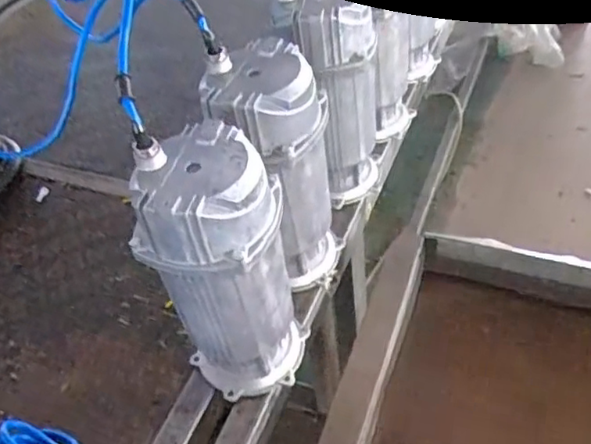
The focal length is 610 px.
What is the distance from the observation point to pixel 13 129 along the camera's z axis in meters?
1.18

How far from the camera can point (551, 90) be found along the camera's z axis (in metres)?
2.30

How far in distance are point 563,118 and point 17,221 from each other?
6.176 feet

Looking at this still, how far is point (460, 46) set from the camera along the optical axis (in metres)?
2.44

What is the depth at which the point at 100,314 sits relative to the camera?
2.634 feet

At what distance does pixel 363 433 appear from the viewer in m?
0.68

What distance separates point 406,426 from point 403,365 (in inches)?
3.21

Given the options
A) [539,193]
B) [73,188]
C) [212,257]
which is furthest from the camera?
[539,193]

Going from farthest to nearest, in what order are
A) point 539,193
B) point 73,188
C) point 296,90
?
point 539,193
point 73,188
point 296,90

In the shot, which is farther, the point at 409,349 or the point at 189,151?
the point at 409,349

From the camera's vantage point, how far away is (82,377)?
0.75 metres

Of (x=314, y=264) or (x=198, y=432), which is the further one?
(x=314, y=264)

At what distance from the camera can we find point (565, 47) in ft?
8.47

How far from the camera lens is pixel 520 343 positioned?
845 millimetres

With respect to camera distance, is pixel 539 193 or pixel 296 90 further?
pixel 539 193

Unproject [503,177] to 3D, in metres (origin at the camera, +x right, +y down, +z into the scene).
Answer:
(0.697, -0.151, 2.050)

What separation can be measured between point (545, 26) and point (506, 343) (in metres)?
2.00

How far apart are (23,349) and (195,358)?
23.2cm

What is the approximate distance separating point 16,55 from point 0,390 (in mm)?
840

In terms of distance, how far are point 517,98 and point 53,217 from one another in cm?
188.1

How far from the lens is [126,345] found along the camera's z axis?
767mm

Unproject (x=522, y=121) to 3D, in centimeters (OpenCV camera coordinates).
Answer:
(81.0, -35.8, 217.8)

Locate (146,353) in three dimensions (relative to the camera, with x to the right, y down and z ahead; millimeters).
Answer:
(-184, 162, 753)
